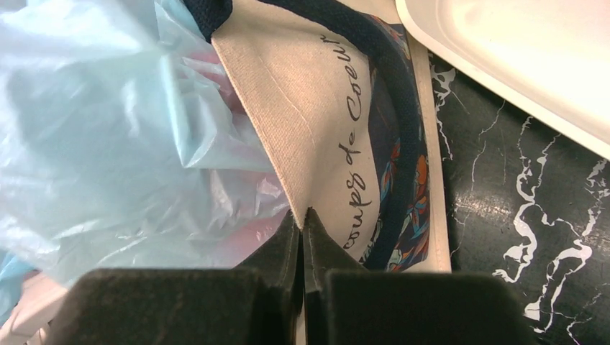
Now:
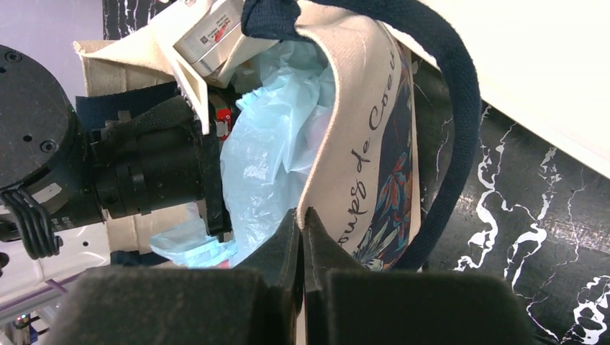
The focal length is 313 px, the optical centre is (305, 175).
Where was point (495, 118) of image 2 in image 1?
[537, 128]
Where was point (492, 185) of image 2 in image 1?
[532, 197]
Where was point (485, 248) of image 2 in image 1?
[523, 262]
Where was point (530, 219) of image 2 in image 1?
[573, 235]
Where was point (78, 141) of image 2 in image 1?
moved
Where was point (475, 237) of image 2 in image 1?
[512, 250]
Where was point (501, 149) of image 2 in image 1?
[542, 160]
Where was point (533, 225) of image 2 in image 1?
[577, 241]
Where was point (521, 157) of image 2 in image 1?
[566, 169]
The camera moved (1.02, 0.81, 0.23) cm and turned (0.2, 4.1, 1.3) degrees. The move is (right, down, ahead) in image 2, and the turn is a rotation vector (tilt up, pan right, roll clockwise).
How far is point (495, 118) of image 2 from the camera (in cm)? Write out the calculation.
Match in image 1: (537, 128)
Lens distortion: small
Without the rotation = (537, 128) rotated by (-0.2, -4.1, -1.3) degrees = (503, 127)
Disparity in y = 127 − 118 = 9 px, too small to triangulate
Depth by eye ≈ 30.6 cm
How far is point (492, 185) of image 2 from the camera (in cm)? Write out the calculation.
Match in image 1: (532, 197)
Lens distortion: small
Without the rotation = (532, 197) rotated by (-0.2, -4.1, -1.3) degrees = (500, 192)
Disparity in x = 500 − 492 = 8 px, too small to triangulate
Depth by eye ≈ 31.6 cm
